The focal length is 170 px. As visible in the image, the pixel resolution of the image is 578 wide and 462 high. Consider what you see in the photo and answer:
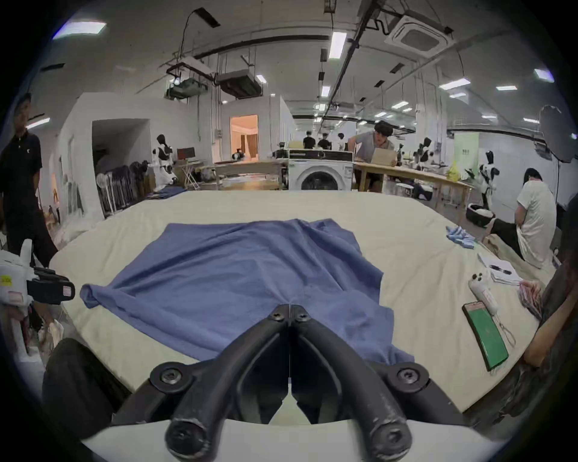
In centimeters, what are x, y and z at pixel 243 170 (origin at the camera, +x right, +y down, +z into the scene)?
(-46.2, -61.5, 162.4)

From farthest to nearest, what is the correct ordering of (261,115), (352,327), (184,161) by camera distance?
(261,115) → (184,161) → (352,327)

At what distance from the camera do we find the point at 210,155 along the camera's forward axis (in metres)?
5.335

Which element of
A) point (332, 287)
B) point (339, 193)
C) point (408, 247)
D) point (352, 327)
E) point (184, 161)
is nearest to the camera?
point (352, 327)

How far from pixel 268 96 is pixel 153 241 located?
671.4 centimetres

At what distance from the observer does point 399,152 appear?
16.343 feet

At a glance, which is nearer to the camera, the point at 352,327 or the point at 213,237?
the point at 352,327

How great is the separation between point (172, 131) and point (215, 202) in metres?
5.430

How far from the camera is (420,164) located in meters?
3.119

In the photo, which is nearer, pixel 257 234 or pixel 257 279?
pixel 257 279

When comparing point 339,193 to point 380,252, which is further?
point 339,193

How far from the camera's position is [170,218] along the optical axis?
24.90 inches

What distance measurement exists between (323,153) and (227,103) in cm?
615.1

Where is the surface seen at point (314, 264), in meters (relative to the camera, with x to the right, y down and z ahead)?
(0.051, 0.067, 0.338)

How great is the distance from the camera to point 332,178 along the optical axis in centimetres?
148.1

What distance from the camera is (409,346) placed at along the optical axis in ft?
0.563

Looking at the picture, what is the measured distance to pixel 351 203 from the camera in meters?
0.822

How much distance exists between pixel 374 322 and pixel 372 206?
685 mm

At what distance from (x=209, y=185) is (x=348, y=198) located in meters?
4.684

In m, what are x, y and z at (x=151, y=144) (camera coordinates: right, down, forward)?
(-3.821, -2.407, 3.348)

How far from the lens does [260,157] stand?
5.999 metres

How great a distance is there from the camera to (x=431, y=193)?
3.121 meters

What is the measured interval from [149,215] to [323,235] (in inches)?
32.93
